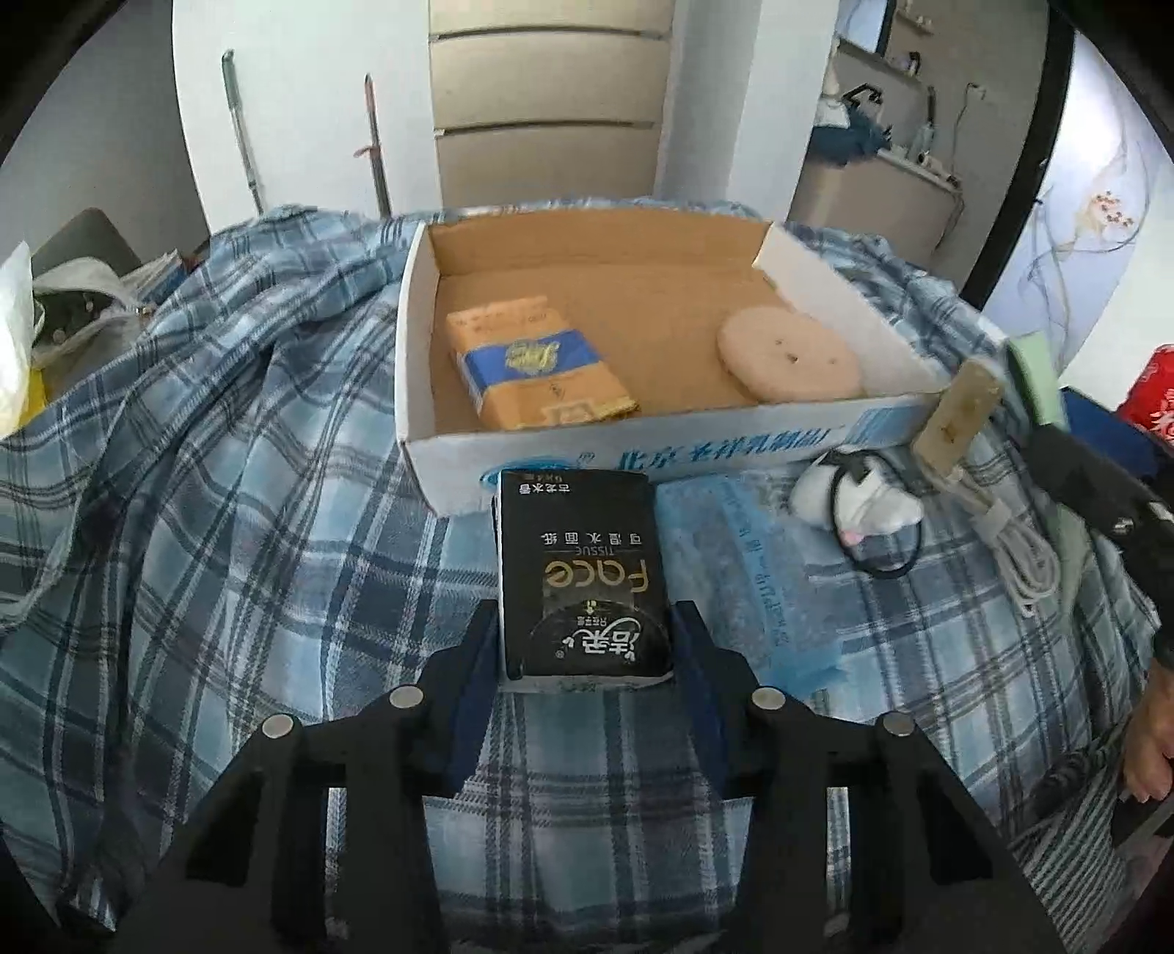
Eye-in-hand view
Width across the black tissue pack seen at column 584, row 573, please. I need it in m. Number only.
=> 0.045
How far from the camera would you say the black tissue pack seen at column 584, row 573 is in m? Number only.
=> 0.120
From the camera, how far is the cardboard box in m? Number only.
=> 0.130
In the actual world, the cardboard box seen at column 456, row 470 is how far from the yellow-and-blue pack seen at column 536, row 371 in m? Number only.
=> 0.061
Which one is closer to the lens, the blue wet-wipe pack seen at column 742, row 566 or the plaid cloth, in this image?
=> blue wet-wipe pack
